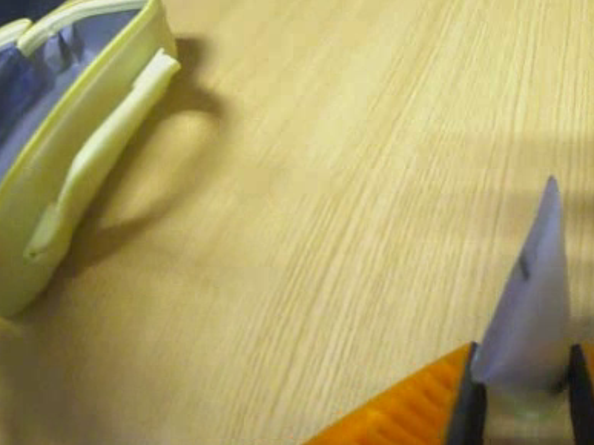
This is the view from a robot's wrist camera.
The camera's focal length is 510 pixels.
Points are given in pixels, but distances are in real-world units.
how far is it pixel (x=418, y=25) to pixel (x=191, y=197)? 20.6 cm or so.
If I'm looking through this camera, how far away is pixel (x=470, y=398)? Roughly 11.6 cm from the viewpoint.
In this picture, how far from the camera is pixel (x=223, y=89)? Estimated at 35.6 cm.
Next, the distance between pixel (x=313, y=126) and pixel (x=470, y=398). Roughly 21.7 cm.
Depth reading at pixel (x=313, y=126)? About 29.6 cm.
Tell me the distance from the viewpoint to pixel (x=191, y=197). I'd estimate 30.1 cm.
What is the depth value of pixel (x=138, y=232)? The depth is 30.2 cm.
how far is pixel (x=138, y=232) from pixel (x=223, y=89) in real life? 13.4 cm or so.
